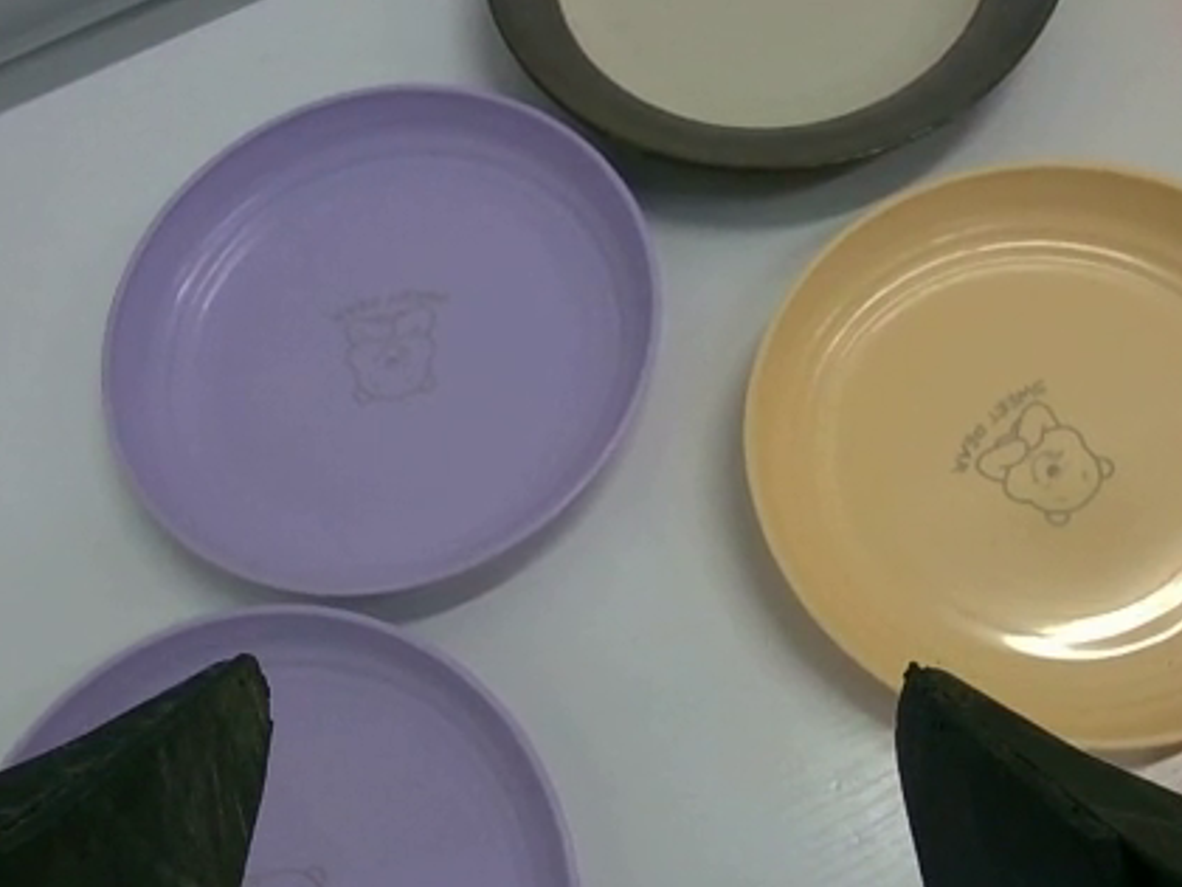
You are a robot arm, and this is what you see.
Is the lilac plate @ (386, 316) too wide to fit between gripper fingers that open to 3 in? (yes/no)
yes

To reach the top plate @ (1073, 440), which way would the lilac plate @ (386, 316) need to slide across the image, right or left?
right

